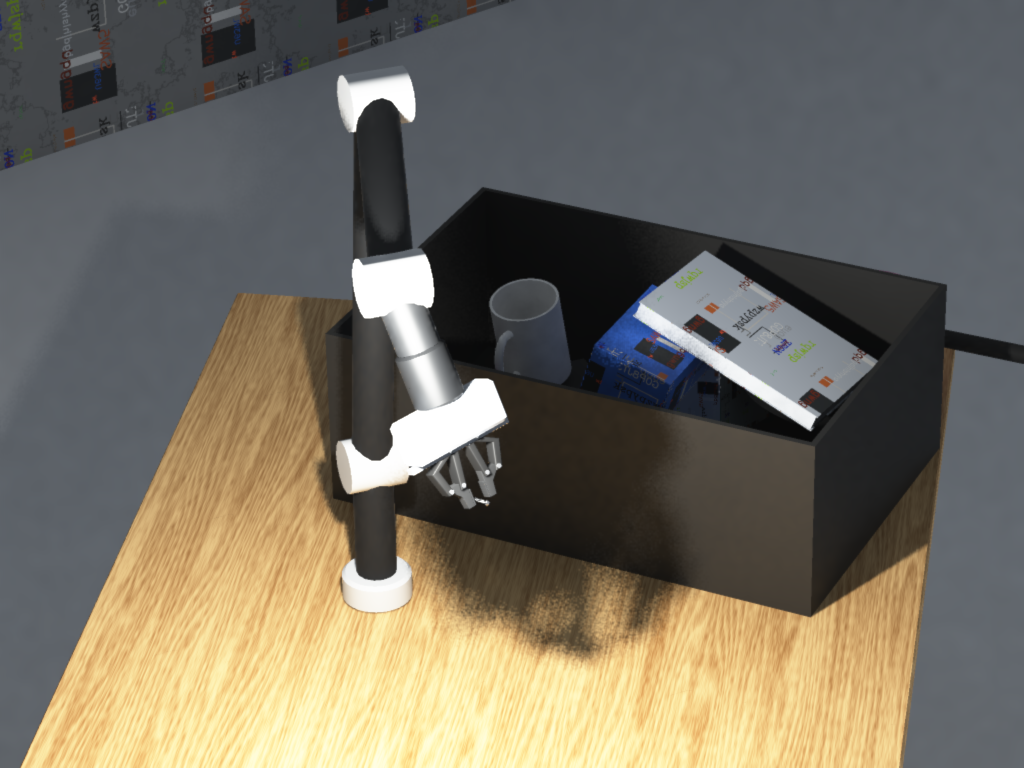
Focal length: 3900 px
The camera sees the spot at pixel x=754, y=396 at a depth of 449cm.
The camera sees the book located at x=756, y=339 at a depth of 444cm.
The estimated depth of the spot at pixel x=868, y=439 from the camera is 436cm.
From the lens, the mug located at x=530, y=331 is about 452cm away.
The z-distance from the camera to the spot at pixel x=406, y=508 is 450cm.
